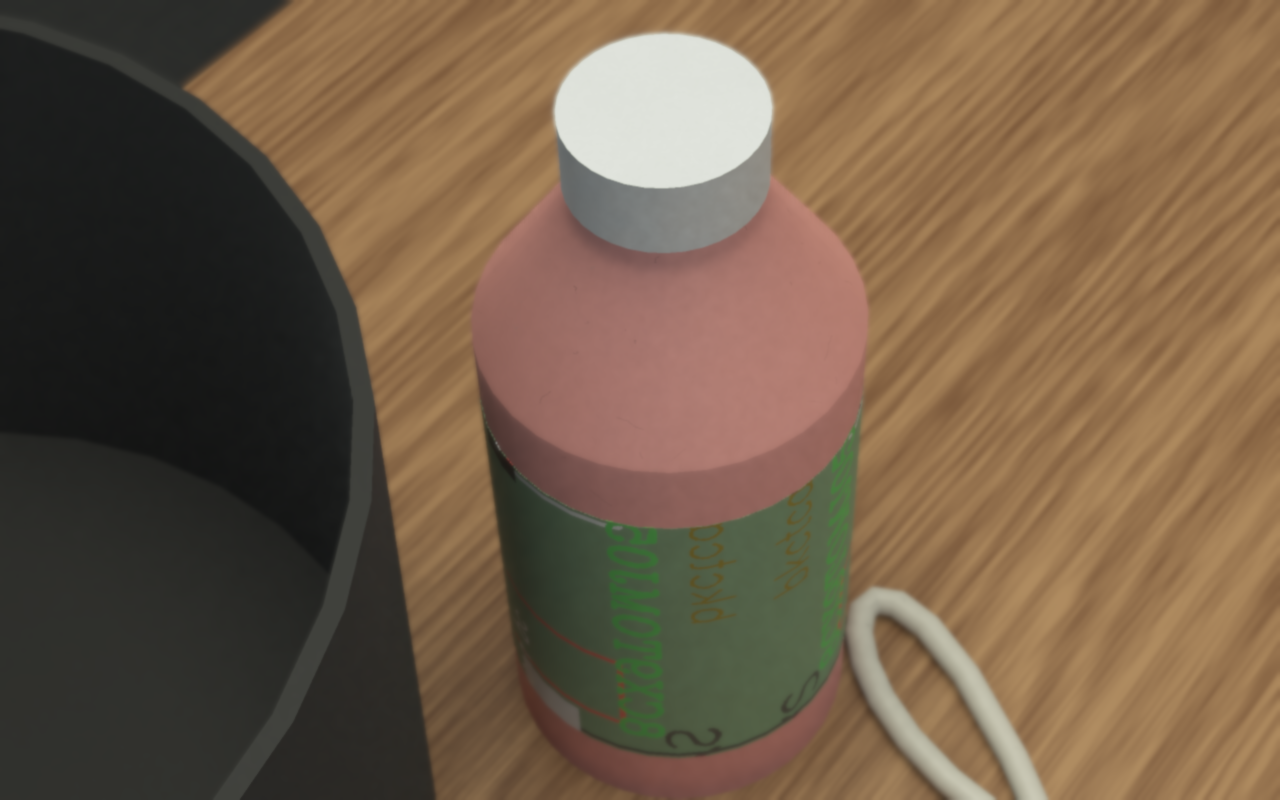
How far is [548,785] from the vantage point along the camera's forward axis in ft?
1.331

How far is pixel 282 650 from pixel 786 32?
19.7 centimetres

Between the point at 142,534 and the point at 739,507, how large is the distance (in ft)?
0.497

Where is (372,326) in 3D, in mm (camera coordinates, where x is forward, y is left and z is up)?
(474, 56, 15)

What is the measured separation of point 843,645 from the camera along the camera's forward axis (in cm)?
42.2

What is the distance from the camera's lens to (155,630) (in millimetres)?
424

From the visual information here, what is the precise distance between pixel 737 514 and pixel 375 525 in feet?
0.190

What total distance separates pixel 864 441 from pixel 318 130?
0.149 m

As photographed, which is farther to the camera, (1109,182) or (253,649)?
(1109,182)

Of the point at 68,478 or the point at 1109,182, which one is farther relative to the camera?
the point at 1109,182

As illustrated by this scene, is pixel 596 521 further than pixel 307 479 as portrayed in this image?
No

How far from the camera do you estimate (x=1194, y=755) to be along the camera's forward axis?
40.6 cm

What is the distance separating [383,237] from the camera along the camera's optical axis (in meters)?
0.489

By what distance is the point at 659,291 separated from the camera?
1.037 feet

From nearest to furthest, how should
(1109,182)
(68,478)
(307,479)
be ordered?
(307,479) < (68,478) < (1109,182)

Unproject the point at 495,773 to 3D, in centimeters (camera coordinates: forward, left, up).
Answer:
(40.8, 2.6, -6.8)

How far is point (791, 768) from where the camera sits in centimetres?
40.6

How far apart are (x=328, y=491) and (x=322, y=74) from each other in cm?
15.4

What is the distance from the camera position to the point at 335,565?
29.8 cm

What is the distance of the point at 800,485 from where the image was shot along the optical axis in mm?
340

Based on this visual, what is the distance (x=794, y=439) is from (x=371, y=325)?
16.6 centimetres

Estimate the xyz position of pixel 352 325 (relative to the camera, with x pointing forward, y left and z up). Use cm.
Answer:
(32.3, 4.1, 1.1)

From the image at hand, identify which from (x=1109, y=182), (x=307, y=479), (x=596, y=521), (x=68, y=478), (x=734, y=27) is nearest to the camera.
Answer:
(x=596, y=521)
